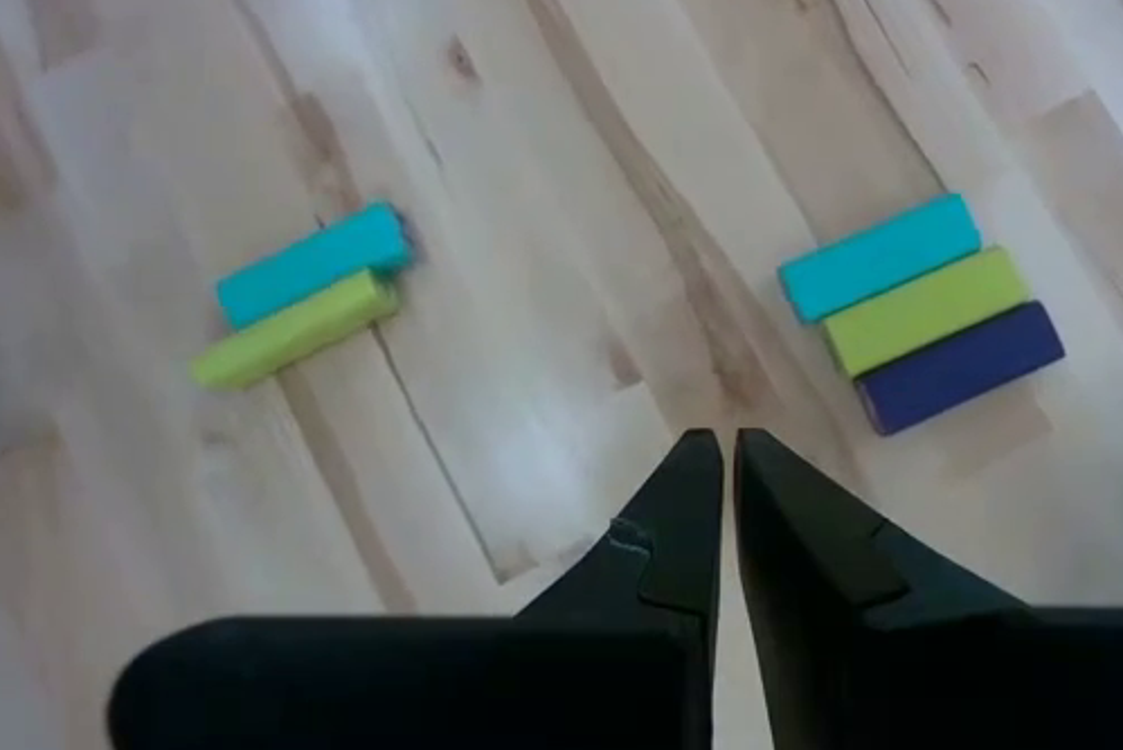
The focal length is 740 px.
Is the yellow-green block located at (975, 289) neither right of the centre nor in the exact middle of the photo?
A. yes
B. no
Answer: B
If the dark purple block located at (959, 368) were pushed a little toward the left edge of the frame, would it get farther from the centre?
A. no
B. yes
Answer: A
